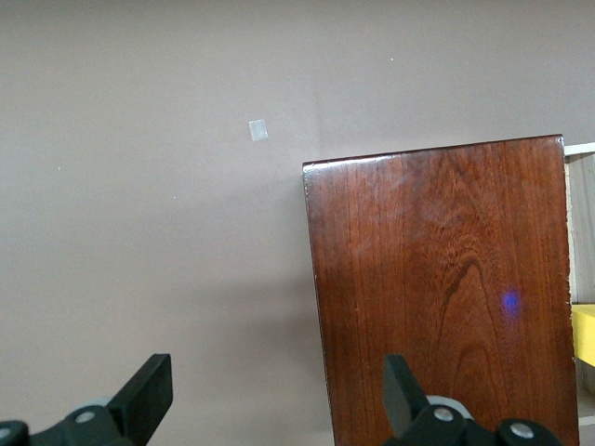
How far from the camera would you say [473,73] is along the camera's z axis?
1.779 ft

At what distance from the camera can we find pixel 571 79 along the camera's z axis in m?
0.54

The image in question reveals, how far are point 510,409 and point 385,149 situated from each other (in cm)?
36.9

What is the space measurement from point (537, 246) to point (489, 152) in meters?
0.11

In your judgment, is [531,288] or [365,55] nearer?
[531,288]

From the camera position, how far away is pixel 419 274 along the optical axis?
0.36m

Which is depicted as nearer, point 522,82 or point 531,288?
point 531,288

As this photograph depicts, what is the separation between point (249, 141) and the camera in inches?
21.66

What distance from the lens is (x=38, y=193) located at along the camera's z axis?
556 mm

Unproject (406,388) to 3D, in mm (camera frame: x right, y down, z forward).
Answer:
(36, 54, 120)

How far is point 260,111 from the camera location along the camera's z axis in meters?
0.55

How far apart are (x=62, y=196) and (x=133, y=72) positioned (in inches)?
8.72

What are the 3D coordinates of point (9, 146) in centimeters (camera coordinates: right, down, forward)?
(-44.7, -12.4, 54.9)

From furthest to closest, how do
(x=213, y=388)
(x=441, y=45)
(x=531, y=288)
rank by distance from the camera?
(x=213, y=388)
(x=441, y=45)
(x=531, y=288)

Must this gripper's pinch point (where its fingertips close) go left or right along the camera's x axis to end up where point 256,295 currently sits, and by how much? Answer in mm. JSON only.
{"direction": "left", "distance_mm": 60}

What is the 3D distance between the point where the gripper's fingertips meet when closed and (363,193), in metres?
0.22

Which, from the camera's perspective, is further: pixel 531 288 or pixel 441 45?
pixel 441 45

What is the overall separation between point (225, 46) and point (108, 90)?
19.0 cm

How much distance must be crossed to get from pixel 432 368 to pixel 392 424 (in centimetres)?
26.6

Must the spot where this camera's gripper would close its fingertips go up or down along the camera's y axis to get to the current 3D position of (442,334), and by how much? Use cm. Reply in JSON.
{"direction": "down", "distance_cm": 4.6}

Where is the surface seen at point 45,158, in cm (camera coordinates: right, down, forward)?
(-39.4, -10.6, 55.1)

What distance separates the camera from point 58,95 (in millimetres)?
542

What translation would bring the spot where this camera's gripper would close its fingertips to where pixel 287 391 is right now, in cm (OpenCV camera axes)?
(-1.0, 20.7, 42.2)

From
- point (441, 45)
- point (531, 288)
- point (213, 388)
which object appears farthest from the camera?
point (213, 388)

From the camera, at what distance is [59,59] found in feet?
1.76

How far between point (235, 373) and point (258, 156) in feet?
1.15

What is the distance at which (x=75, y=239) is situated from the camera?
56.3 centimetres
